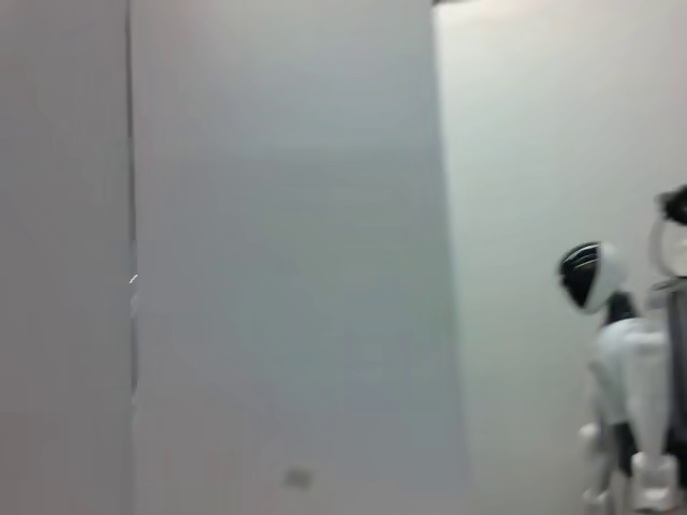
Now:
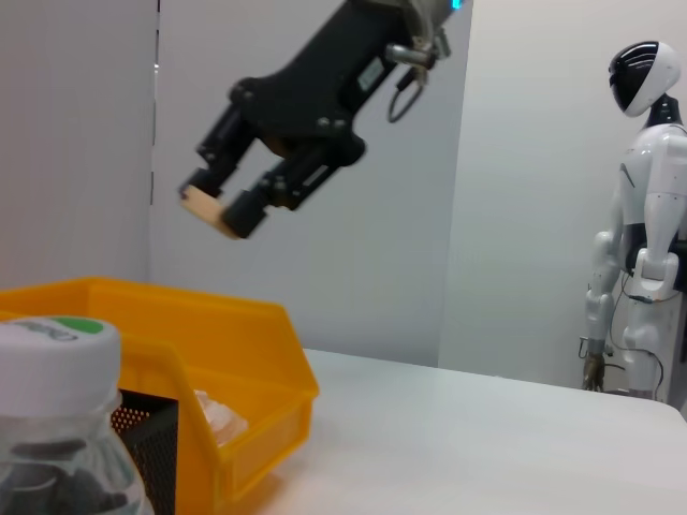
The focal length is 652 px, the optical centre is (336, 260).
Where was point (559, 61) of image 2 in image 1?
[503, 259]
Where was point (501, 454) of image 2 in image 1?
out of view
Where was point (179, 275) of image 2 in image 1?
out of view
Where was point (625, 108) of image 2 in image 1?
[580, 307]
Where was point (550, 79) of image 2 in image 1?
[498, 276]
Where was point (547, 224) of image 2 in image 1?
[525, 418]
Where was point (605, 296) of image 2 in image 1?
[604, 496]
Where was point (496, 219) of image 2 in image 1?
[473, 418]
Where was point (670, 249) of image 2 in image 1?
[665, 450]
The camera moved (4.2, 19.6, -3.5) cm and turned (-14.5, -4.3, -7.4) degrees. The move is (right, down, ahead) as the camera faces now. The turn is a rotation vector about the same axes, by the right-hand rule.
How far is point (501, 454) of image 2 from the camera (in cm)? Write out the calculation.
In image 1: out of view, so can't triangulate
Estimated depth ≈ 54.8 cm
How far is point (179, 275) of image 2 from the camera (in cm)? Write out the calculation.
In image 1: out of view, so can't triangulate
Estimated depth ≈ 88.0 cm
